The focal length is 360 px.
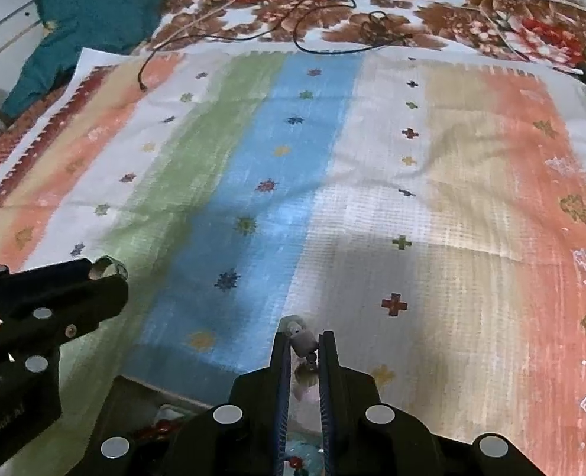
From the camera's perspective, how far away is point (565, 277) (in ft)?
0.830

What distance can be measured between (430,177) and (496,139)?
0.120m

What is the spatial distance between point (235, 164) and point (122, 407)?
28.5 cm

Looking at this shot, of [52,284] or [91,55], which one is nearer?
[52,284]

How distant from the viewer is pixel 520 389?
0.686ft

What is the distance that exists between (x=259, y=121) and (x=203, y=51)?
308 mm

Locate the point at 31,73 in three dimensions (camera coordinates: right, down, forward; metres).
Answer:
(-0.642, -0.411, 0.653)

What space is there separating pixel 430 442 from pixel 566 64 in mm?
740

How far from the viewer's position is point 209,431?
71 millimetres

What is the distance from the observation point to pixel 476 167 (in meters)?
0.345

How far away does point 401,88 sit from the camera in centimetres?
45.9

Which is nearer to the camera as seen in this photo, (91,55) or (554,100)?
(554,100)

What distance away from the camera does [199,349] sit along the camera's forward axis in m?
0.273

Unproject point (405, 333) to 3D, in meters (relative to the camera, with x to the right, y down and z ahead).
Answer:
(0.083, 0.070, 0.253)

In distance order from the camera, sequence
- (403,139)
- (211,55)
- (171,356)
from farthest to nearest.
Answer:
1. (211,55)
2. (403,139)
3. (171,356)

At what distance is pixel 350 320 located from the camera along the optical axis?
0.268 m

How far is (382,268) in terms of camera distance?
29.1 centimetres

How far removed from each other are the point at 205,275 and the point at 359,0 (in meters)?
0.694

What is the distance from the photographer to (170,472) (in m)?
0.058

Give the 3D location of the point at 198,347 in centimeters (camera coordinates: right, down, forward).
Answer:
(-7.6, 8.6, 27.4)

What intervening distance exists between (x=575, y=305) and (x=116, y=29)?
38.78 inches

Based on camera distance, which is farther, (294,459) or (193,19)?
(193,19)

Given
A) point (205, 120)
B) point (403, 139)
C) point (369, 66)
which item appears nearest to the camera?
point (403, 139)
